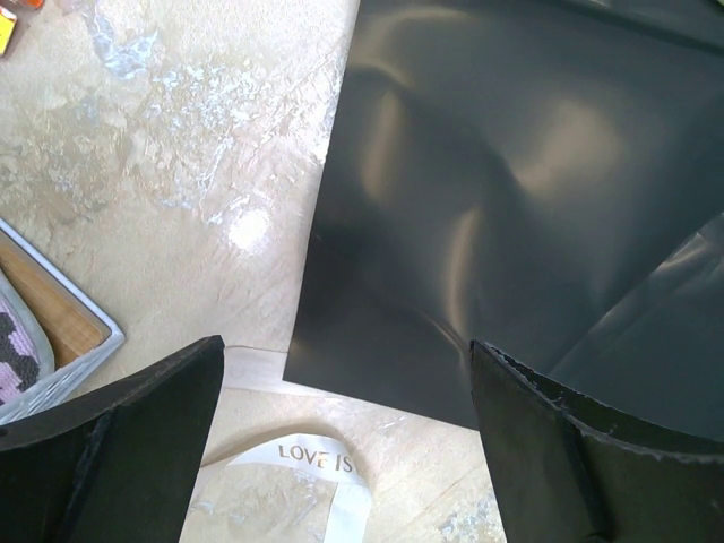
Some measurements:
Relative to the camera, the white printed ribbon at (322, 458) sits at a depth of 26.6 centimetres.
The vector from the white printed ribbon at (322, 458) to pixel (628, 130) has a length of 26.9 centimetres.
Looking through the camera, pixel (606, 464) is about 6.4 centimetres away.
From the camera's viewpoint, the farther of pixel (482, 372) and pixel (588, 162) is pixel (588, 162).
